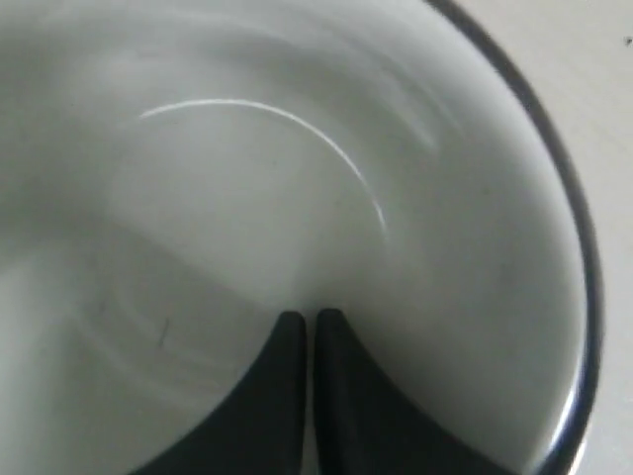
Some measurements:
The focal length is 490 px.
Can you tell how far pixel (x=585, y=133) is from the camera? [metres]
0.151 metres.
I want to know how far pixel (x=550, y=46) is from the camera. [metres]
0.149 metres.
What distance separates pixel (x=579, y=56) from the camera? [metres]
0.149 metres.
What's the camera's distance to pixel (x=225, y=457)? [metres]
0.062 metres.
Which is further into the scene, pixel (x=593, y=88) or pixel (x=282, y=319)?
Pixel (x=593, y=88).
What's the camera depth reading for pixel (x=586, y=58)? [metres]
0.149 metres.
